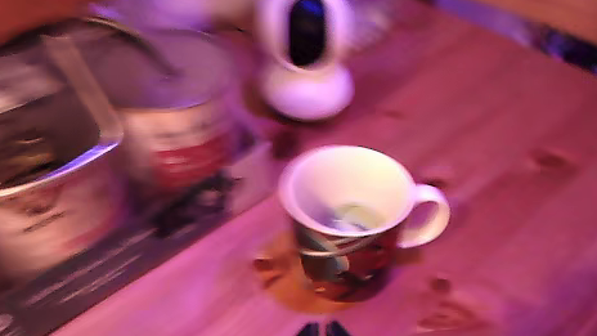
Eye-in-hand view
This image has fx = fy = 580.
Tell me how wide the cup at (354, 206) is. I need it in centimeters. 8.9 centimeters
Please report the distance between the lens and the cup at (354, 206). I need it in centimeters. 42.2 centimeters
